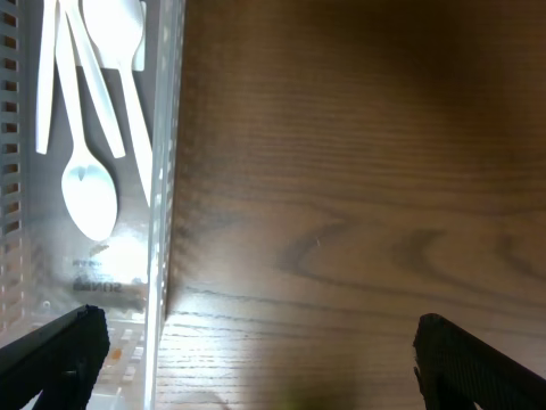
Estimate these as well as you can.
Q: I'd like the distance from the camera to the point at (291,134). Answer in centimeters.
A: 26.9 cm
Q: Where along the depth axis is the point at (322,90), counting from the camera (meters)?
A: 0.265 m
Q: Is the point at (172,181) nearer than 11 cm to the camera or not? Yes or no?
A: no
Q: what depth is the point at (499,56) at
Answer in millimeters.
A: 271 mm
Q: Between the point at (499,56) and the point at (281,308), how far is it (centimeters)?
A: 24.8 cm
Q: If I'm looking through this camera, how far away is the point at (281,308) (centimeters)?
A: 29.5 cm
